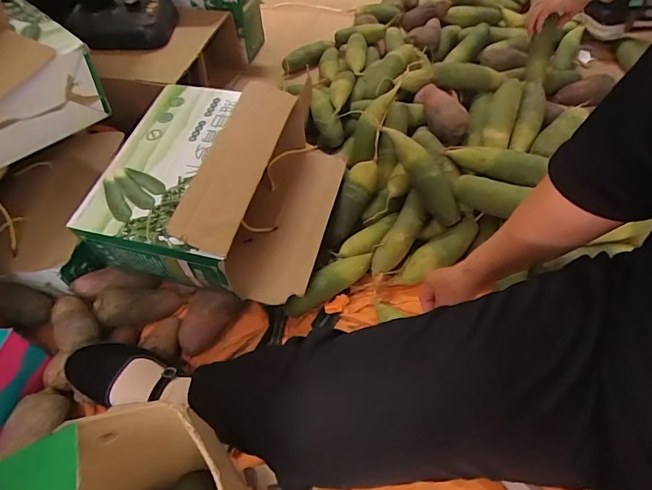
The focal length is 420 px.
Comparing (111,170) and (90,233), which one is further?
(111,170)

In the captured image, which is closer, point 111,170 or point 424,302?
point 424,302

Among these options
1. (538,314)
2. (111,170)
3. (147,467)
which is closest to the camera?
(538,314)

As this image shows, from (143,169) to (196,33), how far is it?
566 millimetres

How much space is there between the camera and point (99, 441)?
1.130ft

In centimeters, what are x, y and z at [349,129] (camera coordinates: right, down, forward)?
(5.6, -27.5, 98.7)

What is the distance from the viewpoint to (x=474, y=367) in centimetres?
30.9

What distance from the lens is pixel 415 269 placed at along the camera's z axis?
767 millimetres

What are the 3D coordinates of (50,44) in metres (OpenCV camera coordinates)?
(-0.434, -0.316, 0.654)

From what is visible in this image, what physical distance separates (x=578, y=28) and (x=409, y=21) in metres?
0.495

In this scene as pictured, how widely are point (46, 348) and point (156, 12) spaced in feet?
2.649

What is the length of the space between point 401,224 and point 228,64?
0.773 m

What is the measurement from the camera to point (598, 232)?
41.0 centimetres

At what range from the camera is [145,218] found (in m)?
0.639

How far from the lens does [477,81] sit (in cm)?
91.0

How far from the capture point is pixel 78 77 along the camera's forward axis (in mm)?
682

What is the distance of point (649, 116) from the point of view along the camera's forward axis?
0.280m

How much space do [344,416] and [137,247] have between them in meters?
0.468

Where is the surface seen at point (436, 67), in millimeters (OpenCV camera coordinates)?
(238, -382, 895)

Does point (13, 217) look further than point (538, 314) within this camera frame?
Yes

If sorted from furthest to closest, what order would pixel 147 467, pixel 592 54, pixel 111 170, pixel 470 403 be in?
pixel 592 54 → pixel 111 170 → pixel 147 467 → pixel 470 403

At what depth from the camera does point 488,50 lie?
1164mm

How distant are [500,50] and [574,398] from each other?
1.120 m
